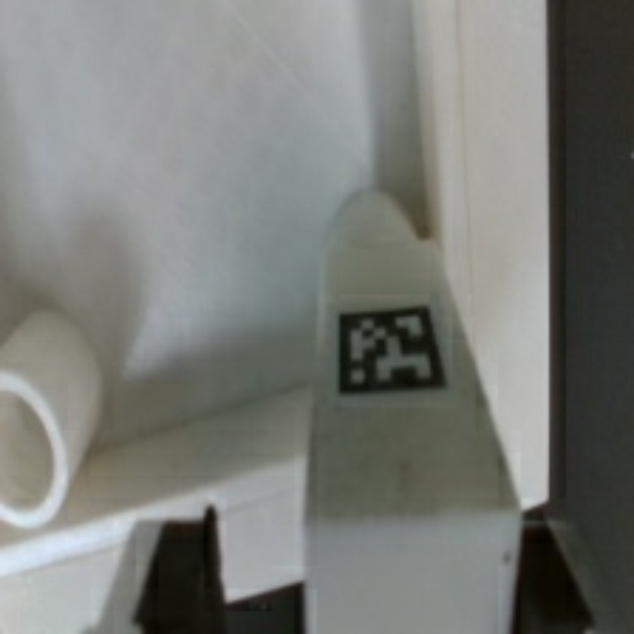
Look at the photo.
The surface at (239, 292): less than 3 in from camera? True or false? False
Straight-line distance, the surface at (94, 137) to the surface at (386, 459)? 4.6 in
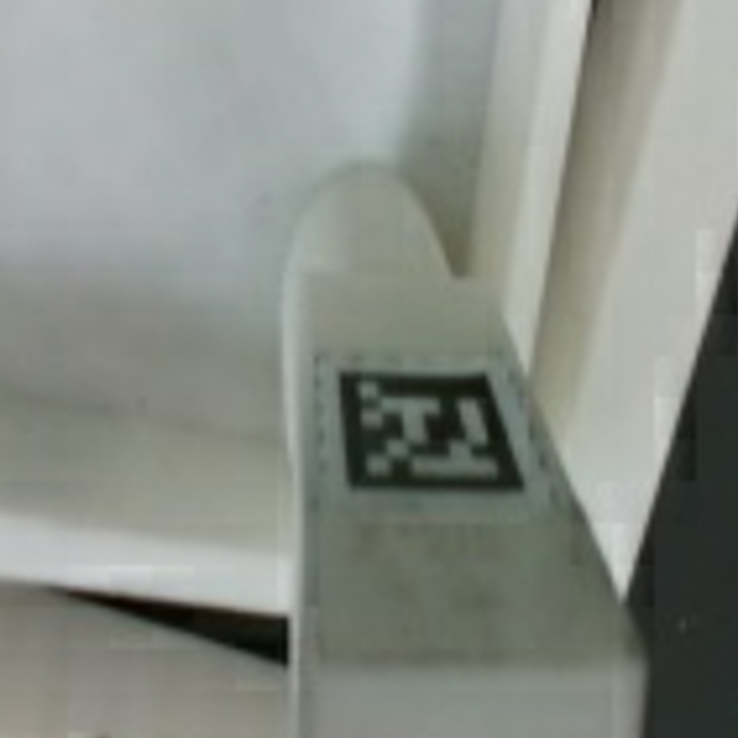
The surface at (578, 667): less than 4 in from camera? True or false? True
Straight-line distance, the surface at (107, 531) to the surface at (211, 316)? 1.2 in
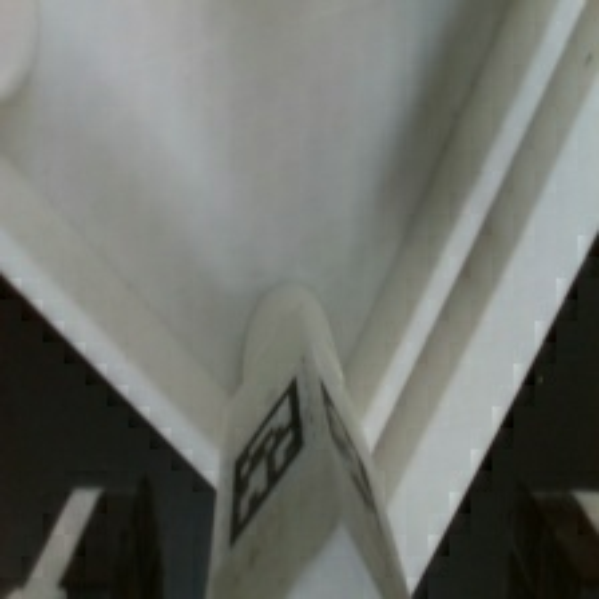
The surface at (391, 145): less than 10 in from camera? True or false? True
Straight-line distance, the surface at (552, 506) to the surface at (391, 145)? 3.5 in
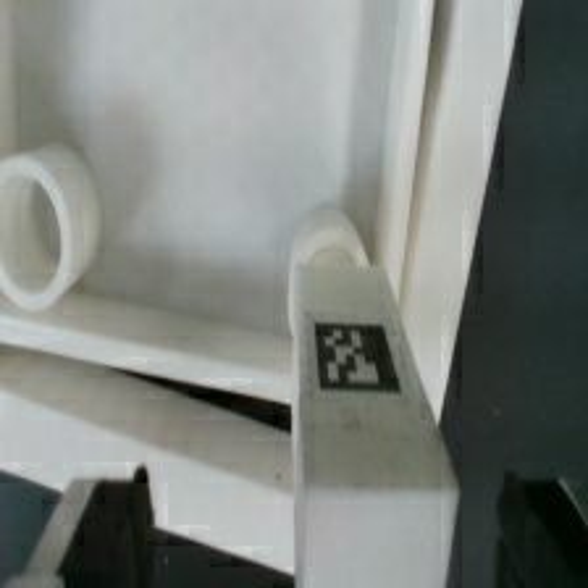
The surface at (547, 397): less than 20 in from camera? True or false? True
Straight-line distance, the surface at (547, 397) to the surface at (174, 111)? 7.3 in
